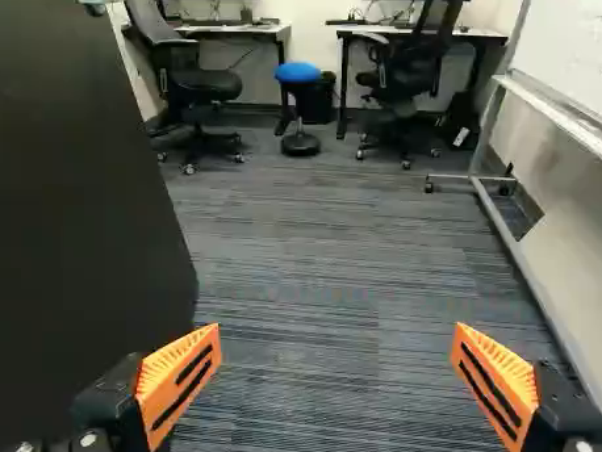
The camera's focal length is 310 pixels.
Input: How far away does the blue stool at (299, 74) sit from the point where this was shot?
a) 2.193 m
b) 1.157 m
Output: a)
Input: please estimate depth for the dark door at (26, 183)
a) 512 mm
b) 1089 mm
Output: a)
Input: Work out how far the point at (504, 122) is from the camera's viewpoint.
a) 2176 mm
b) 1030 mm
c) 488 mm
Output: a)
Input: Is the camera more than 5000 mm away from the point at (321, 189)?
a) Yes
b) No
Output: b)
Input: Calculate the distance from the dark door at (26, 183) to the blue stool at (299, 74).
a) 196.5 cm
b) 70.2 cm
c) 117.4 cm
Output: a)
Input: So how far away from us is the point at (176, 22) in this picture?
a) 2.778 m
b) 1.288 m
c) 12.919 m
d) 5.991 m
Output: a)
